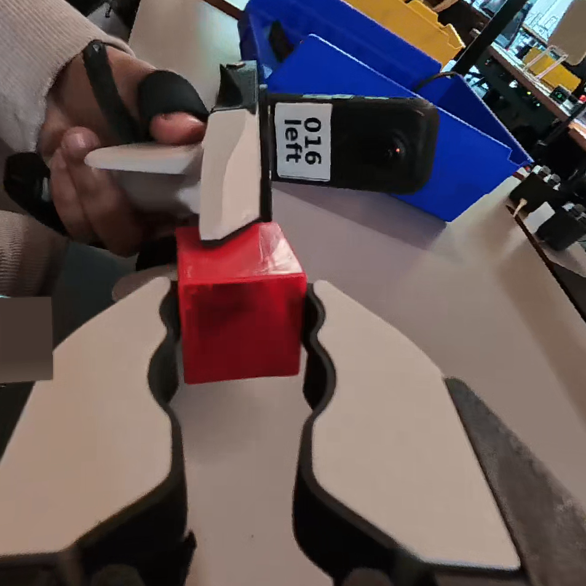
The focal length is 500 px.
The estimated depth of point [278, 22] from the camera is 57.9 centimetres.
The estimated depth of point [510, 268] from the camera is 61.7 centimetres.
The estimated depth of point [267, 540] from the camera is 21.3 centimetres.
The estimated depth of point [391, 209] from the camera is 54.0 centimetres.
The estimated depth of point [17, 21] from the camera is 23.2 centimetres.
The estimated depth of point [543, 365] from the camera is 48.7 centimetres.
